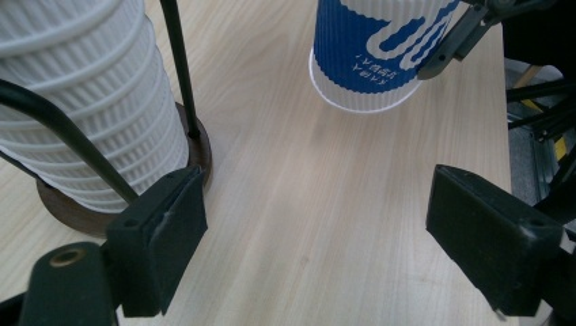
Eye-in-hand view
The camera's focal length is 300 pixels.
How far away does the held cup at (379, 55) sit from the point where this was shot (cm)? Tell me briefly.
Answer:
Somewhere near 13.8 centimetres.
Please report the distance between the lens and the surface at (545, 90). Use cm. Tell me briefly.
Answer:
Roughly 114.1 centimetres.
I want to know how far the surface at (468, 313) is from the camera. Use cm. Tell me briefly.
Answer:
19.4 centimetres, roughly.
For the log: distance between the surface at (459, 109) and the held cup at (379, 55) (cm)? Tell me briefly.
Answer:
Looks like 20.1 centimetres.
How far do you reckon the surface at (545, 90) is from the surface at (181, 151) (cm)? Tell me briefly.
Answer:
Estimated: 146.1 centimetres.
Given the surface at (459, 109) and the surface at (264, 313), return the one farther from the camera. Answer in a sentence.
Answer:
That's the surface at (459, 109).
Of the surface at (181, 151) and the surface at (428, 128), which is a longer way from the camera? Answer in a sentence.
Answer:
The surface at (428, 128) is the more distant one.
